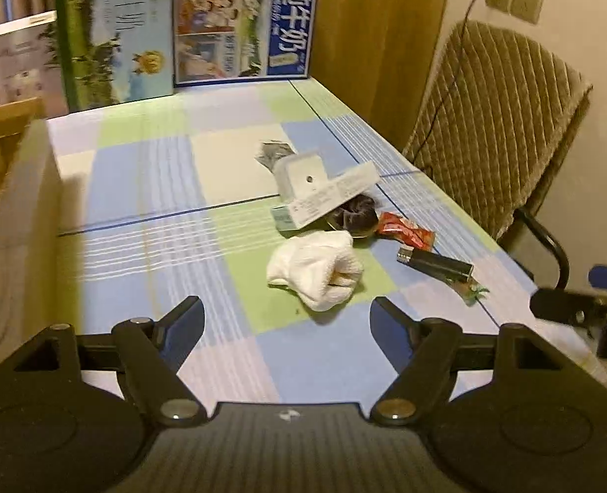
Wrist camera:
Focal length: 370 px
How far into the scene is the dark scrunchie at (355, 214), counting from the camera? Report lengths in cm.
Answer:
It's roughly 38.3 cm from the lens.
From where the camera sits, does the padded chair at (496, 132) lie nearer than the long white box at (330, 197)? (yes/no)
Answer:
No.
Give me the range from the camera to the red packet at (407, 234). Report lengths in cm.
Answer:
It's about 39.8 cm away.
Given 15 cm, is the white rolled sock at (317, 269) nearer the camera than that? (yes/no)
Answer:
No.
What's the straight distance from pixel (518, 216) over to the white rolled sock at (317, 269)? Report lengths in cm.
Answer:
Straight line: 40.6 cm.
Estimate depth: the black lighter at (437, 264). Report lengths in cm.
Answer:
Looks like 36.4 cm.
